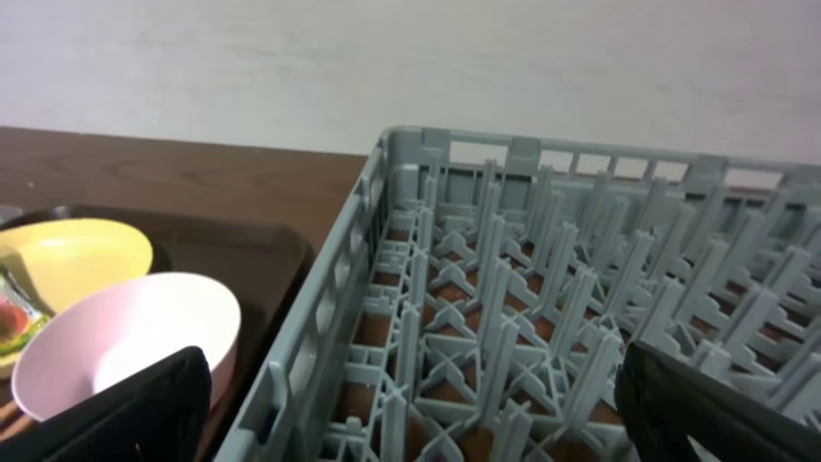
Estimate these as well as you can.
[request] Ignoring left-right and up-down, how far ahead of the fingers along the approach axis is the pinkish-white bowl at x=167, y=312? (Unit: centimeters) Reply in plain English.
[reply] The pinkish-white bowl is 17.3 cm ahead.
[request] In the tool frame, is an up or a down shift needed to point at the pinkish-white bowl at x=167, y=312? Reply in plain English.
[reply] You'd move down.
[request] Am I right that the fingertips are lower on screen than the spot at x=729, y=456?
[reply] No.
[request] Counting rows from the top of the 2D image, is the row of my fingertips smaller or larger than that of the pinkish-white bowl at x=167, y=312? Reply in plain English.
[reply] The row number is larger for the fingertips.
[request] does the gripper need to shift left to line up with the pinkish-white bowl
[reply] Yes.
